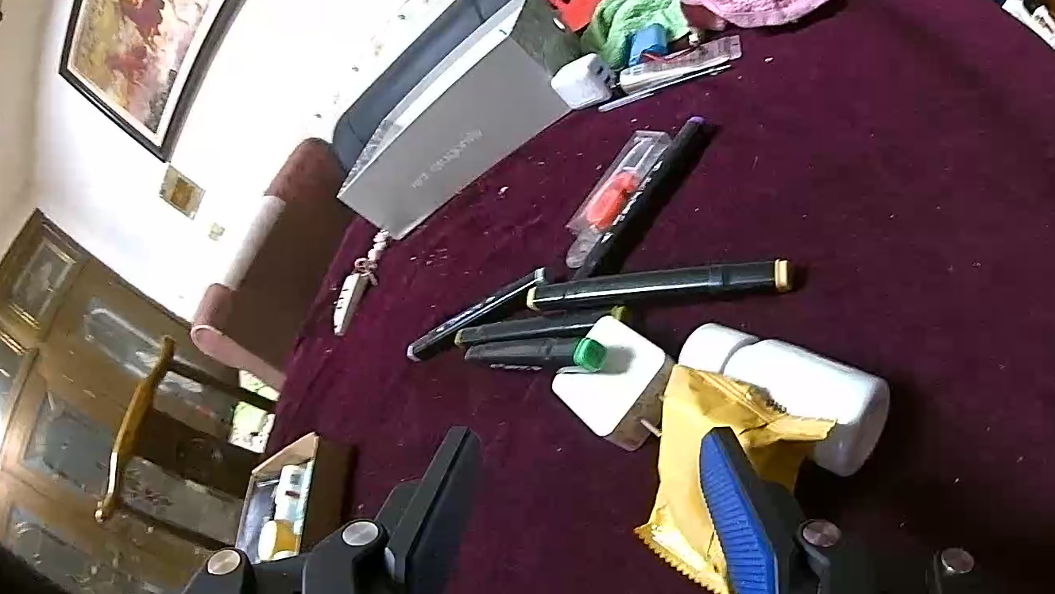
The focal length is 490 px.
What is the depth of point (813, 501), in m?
0.155
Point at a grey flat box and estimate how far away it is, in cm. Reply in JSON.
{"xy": [462, 129], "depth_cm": 44.7}
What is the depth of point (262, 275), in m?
1.384
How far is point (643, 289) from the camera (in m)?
0.241
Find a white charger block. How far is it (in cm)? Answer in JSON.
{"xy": [613, 387], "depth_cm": 21.4}
